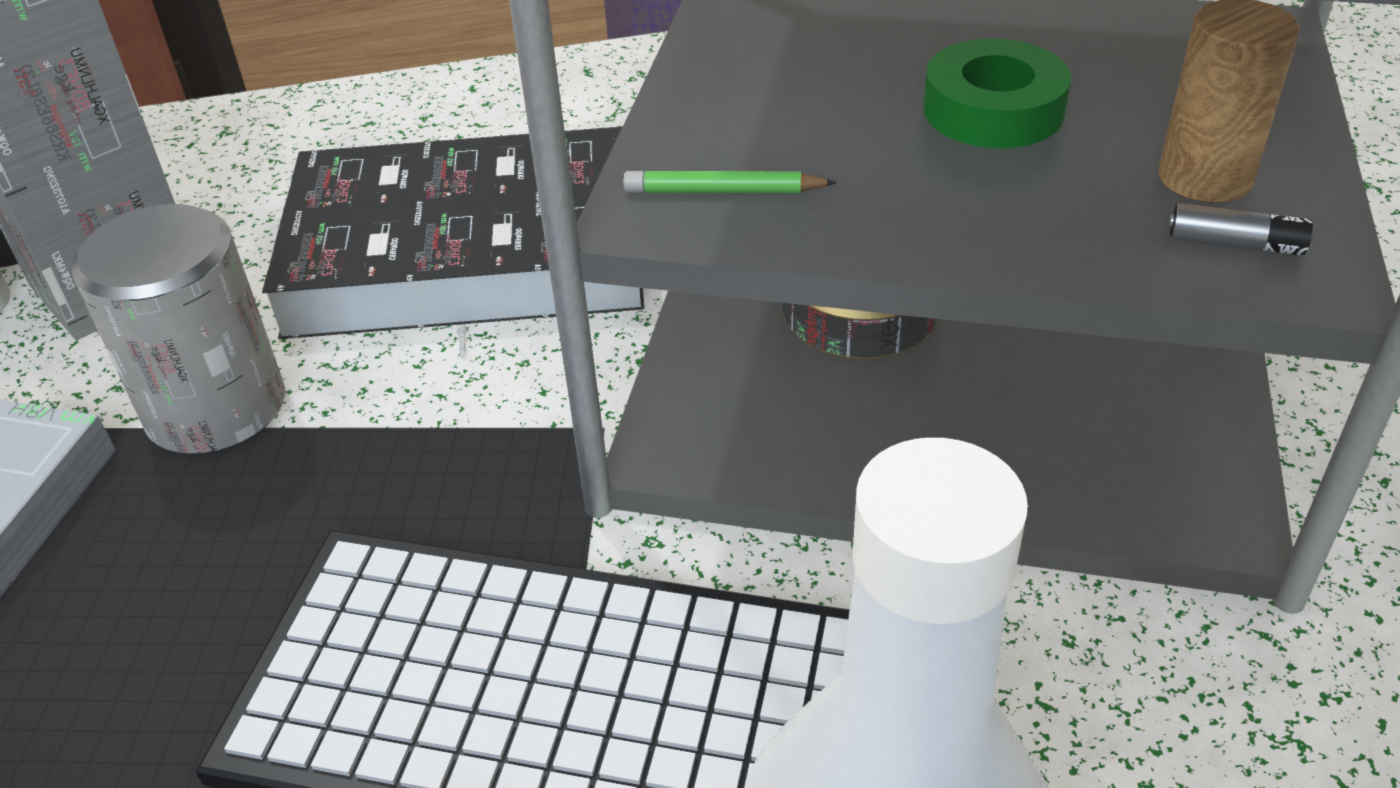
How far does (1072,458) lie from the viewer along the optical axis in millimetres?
627

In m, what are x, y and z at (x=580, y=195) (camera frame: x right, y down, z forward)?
(-0.071, -0.117, 0.773)

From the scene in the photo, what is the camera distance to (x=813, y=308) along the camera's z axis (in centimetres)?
67.0

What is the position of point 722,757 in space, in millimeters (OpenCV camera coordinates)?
(9, 144, 518)

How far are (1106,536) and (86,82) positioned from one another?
0.557 meters

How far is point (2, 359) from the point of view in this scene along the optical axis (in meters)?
0.738

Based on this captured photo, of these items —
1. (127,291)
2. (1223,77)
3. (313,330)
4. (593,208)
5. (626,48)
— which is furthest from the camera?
(626,48)

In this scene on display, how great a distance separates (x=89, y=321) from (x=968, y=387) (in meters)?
0.494

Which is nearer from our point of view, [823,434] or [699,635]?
[699,635]

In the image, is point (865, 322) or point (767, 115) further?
point (865, 322)

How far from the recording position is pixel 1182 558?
1.905 feet

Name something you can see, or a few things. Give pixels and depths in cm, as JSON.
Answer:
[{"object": "can", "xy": [181, 326], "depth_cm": 61.6}, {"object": "book", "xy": [425, 236], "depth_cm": 74.9}]

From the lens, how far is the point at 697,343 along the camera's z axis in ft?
2.295

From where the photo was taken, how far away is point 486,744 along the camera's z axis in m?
0.523

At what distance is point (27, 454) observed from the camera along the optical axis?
0.641 meters

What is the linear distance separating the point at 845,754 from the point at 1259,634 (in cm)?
36.6

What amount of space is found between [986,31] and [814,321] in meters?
0.167

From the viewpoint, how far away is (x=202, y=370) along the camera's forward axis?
636 mm
